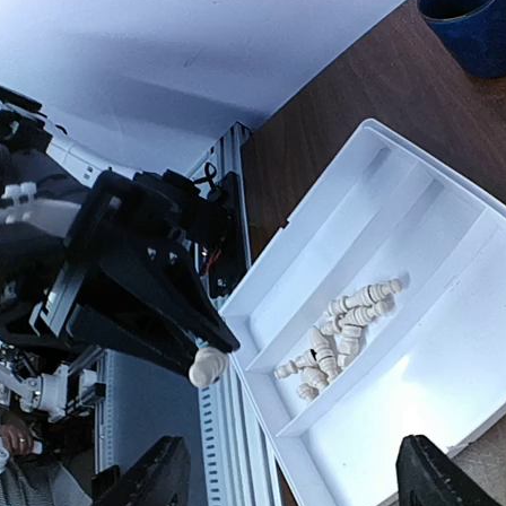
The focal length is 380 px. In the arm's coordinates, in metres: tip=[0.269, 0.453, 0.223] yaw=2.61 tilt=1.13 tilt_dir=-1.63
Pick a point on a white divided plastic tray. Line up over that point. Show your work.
White divided plastic tray: at (496, 302)
Going straight down, the gripper lands at: (500, 434)
Offset right in the picture ≈ 0.016 m
Offset up in the picture ≈ 0.094 m
Picture right, in the arm's axes = (cos(yaw), sin(yaw)) = (cos(2.61), sin(2.61)) = (-0.862, 0.507)
Picture up, in the arm's axes = (-sin(yaw), cos(yaw)) = (-0.507, -0.862)
Move = offset right × picture right + offset up × picture up = 0.016 × (-0.862, 0.507) + 0.094 × (-0.507, -0.862) = (-0.061, -0.073) m
Goal = tip + move = (0.269, 0.453) + (-0.061, -0.073) = (0.208, 0.380) m
Distance to move = √((-0.061)² + (-0.073)²) = 0.095 m
Lined up before moving (within 0.02 m)? 0.095 ≥ 0.02, so no
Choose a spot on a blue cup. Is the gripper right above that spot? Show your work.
Blue cup: at (478, 20)
Going straight down, the gripper lands at: (500, 434)
Offset right in the picture ≈ 0.104 m, ignoring height (the point only appears left of the landing spot because of the viewpoint)
Offset up in the picture ≈ 0.281 m
Picture right, in the arm's axes = (cos(yaw), sin(yaw)) = (cos(2.61), sin(2.61)) = (-0.862, 0.507)
Picture up, in the arm's axes = (-sin(yaw), cos(yaw)) = (-0.507, -0.862)
Move = offset right × picture right + offset up × picture up = 0.104 × (-0.862, 0.507) + 0.281 × (-0.507, -0.862) = (-0.232, -0.189) m
Goal = tip + move = (0.269, 0.453) + (-0.232, -0.189) = (0.037, 0.264) m
Distance to move = √((-0.232)² + (-0.189)²) = 0.299 m
Lined up (within 0.02 m)? 0.299 ≥ 0.02, so no
